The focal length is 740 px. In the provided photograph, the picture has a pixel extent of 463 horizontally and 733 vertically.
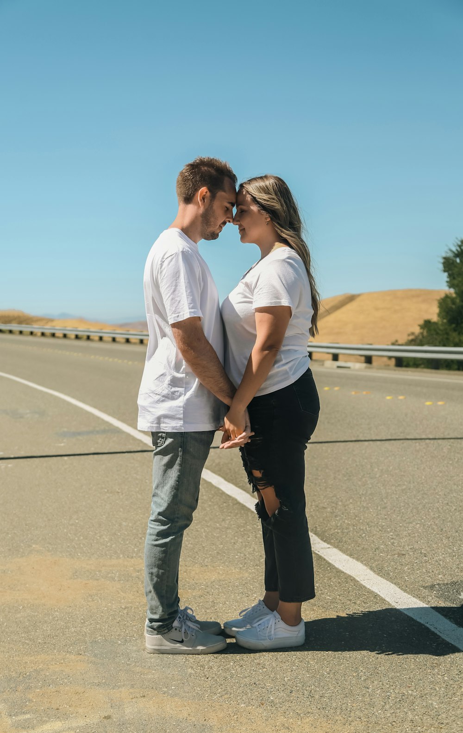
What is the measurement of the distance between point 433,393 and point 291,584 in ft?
35.0

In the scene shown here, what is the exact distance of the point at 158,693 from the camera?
2920mm

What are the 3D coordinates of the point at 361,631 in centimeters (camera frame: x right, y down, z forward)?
(61, 125, 351)

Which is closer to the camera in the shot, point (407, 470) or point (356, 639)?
point (356, 639)

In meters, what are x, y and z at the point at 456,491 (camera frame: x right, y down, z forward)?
(1.89, 1.05, 6.21)

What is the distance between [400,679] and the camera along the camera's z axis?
303 centimetres

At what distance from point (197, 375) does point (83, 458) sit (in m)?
4.90

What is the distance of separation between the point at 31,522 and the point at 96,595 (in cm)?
163

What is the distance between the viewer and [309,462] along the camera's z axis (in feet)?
24.6

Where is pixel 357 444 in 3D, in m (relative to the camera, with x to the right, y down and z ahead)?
(1.43, 0.88, 8.43)

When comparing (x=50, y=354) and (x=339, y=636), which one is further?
(x=50, y=354)

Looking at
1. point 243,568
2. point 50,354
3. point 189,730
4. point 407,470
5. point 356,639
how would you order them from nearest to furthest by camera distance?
point 189,730 < point 356,639 < point 243,568 < point 407,470 < point 50,354

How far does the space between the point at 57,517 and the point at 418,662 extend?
3.16m

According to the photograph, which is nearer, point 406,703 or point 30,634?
point 406,703

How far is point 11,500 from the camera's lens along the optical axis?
238 inches

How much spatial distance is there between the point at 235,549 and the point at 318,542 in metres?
0.56

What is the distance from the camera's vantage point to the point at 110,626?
3.59 meters

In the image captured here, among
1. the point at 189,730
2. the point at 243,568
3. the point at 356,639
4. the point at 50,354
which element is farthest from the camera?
the point at 50,354

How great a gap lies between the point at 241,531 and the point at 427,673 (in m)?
2.18

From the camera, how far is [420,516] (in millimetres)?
5480

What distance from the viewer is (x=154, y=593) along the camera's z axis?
3.30 m

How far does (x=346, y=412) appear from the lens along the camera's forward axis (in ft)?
36.0

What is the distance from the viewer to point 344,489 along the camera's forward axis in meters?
6.36
